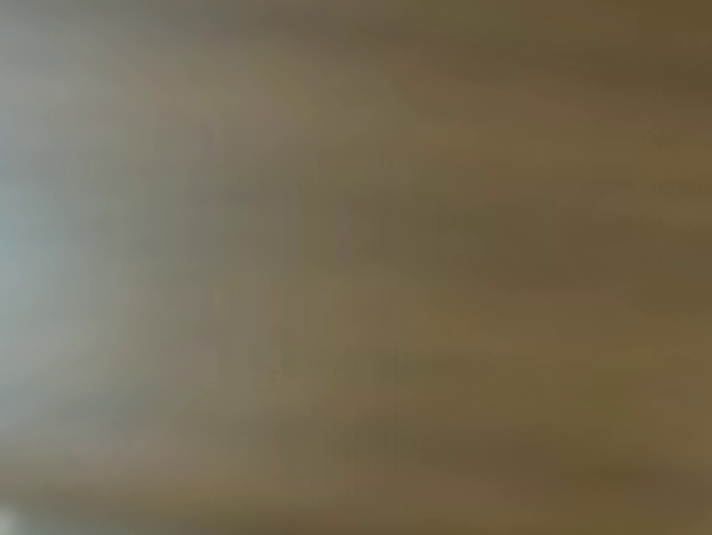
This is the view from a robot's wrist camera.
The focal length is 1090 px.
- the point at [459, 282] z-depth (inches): 11
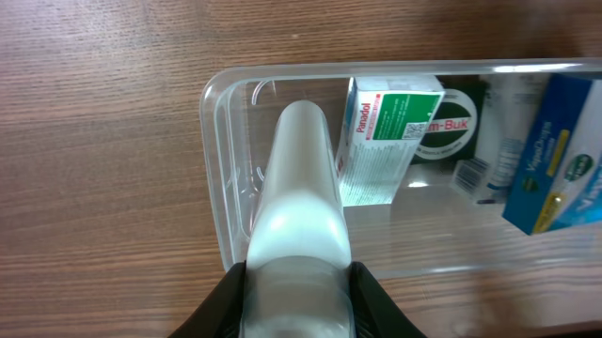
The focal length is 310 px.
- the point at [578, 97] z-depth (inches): 7
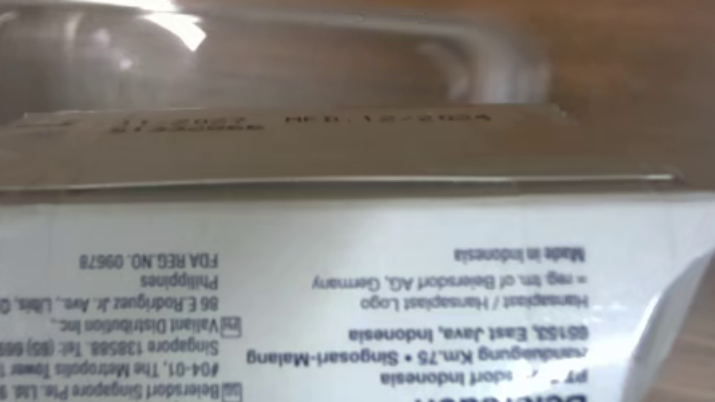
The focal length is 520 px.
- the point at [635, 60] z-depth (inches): 10
